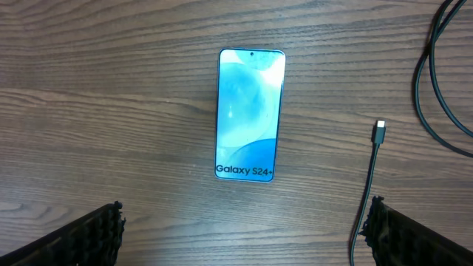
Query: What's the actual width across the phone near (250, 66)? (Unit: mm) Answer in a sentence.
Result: The estimated width of the phone near (250, 66) is 73 mm.
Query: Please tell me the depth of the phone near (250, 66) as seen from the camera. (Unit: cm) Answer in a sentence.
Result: The phone near (250, 66) appears at a camera distance of 27.1 cm.
